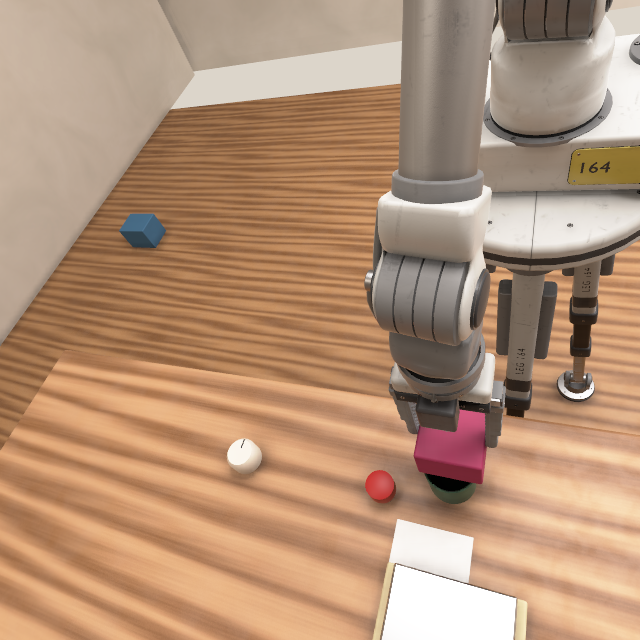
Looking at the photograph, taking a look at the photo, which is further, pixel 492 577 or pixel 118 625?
pixel 118 625

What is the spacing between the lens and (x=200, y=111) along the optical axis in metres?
3.017

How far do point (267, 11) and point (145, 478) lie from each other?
9.929ft

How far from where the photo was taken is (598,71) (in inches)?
20.33

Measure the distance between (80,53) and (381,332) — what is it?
2227 millimetres

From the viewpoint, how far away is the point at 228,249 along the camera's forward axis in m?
2.178

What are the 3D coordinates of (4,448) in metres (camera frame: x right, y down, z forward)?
(-0.550, 0.224, 0.831)

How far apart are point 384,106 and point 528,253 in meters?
2.118

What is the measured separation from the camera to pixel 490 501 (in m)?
0.568

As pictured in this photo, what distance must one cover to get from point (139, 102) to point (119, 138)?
0.298m

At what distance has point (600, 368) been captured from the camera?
4.593 ft

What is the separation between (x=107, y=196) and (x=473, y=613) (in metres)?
2.832

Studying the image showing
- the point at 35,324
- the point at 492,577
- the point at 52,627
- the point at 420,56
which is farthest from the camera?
the point at 35,324

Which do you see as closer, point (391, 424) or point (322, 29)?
point (391, 424)

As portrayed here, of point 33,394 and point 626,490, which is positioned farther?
point 33,394

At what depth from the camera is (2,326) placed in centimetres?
224.9

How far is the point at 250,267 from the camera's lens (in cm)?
206.8

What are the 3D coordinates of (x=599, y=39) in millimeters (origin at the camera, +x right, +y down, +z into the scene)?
(300, -301, 512)

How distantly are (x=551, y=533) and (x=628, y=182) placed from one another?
42.7cm

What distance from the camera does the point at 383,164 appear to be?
221.1 cm

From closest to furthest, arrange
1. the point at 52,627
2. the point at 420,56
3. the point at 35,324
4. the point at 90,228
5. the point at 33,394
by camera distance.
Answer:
the point at 420,56
the point at 52,627
the point at 33,394
the point at 35,324
the point at 90,228

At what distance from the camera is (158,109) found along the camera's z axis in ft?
10.028

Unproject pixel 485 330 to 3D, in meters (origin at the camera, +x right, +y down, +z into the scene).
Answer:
(0.548, 0.035, 1.576)
